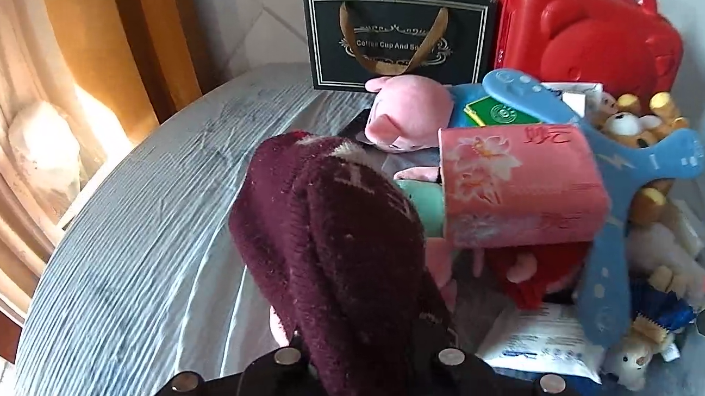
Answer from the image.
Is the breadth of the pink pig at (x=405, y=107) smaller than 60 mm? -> nope
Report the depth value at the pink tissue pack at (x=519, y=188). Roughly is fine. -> 194 mm, roughly.
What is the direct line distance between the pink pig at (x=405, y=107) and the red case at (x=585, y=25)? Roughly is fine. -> Straight line: 269 mm.
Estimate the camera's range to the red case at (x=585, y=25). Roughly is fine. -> Its depth is about 307 mm.
